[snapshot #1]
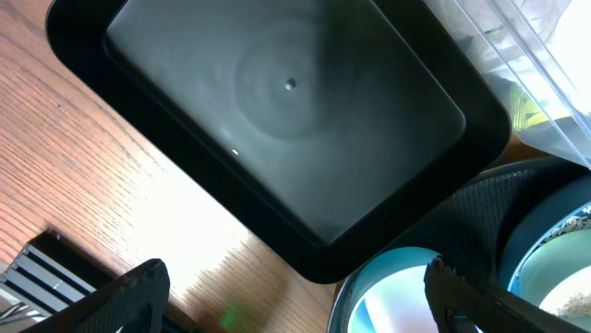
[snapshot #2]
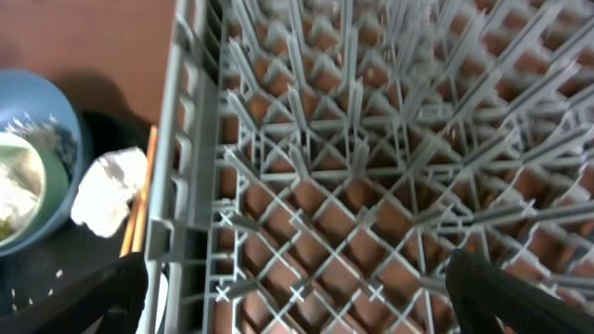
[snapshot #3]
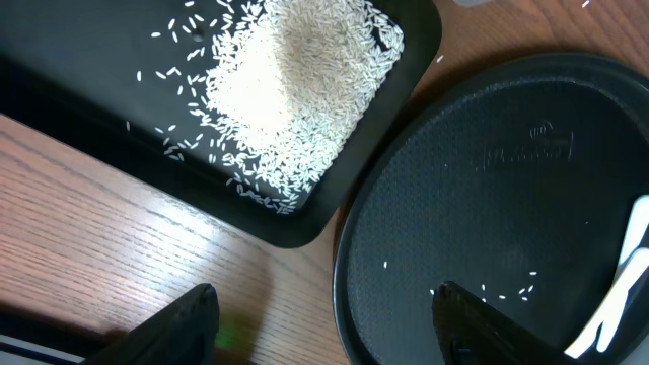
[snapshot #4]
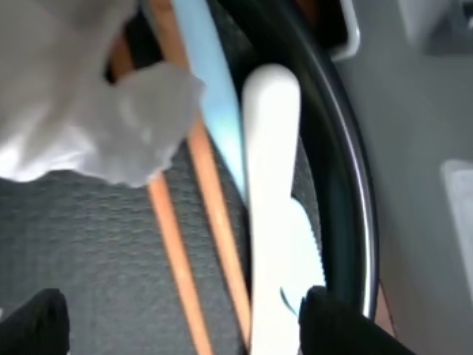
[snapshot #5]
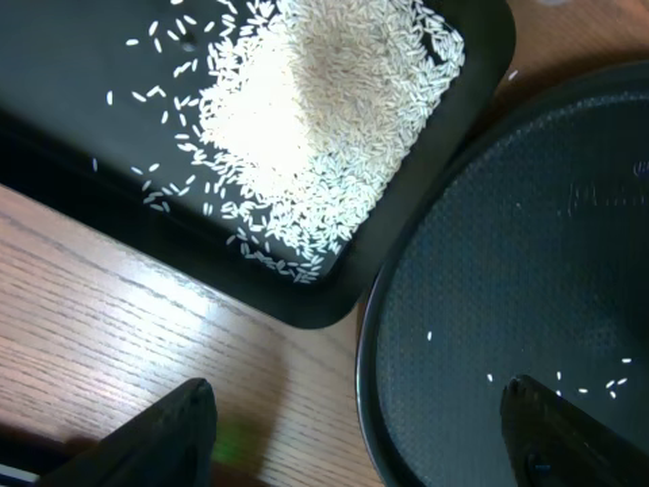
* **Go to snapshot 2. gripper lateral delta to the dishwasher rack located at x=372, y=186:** 7.6 cm right.
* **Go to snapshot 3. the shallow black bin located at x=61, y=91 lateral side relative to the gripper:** Left.
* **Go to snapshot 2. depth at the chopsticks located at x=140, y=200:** 32.6 cm.
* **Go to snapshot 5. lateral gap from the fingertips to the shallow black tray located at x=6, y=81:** 16.8 cm left.
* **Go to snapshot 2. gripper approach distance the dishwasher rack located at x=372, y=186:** 19.2 cm.
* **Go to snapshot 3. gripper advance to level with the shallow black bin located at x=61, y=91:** 14.6 cm.
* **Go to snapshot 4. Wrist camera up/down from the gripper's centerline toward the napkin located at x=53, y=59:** Up.
